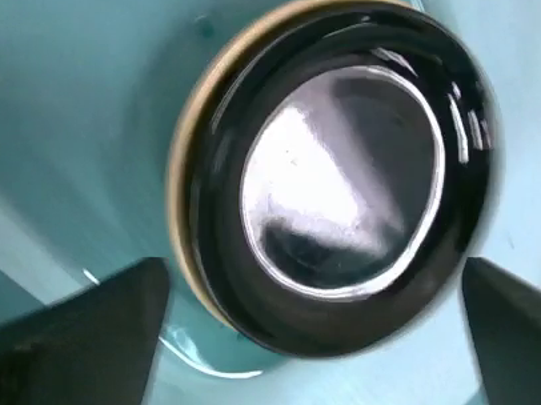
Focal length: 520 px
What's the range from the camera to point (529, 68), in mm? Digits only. 284
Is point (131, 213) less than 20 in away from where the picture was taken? Yep.
